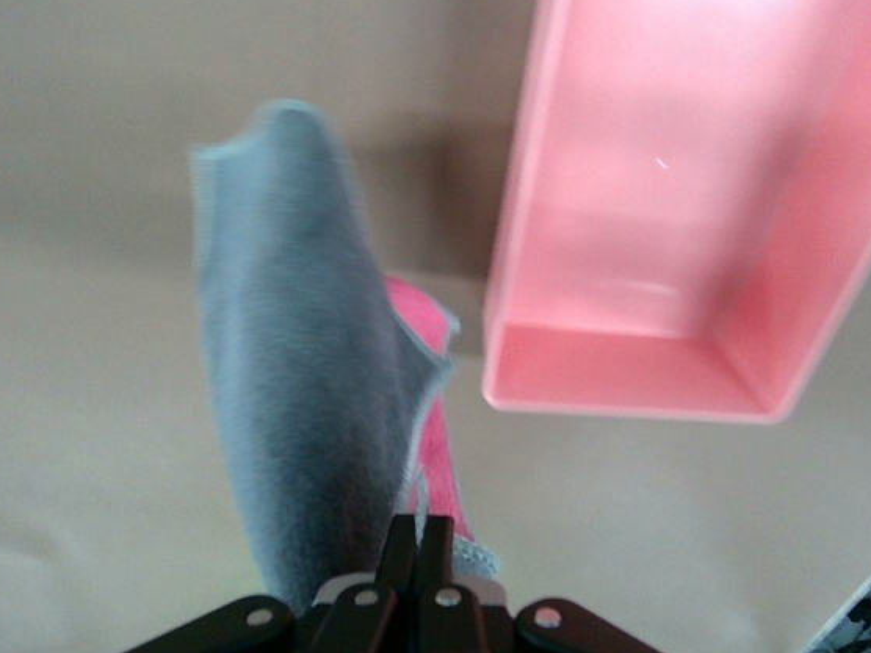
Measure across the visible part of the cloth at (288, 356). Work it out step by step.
Actual size ≈ 6.3 cm
Edges: (209, 378), (407, 325)
Apparent size = √((407 - 209)² + (378 - 325)²) = 205 px
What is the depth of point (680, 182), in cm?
46.2
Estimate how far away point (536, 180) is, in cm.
45.4
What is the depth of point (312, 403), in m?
0.164
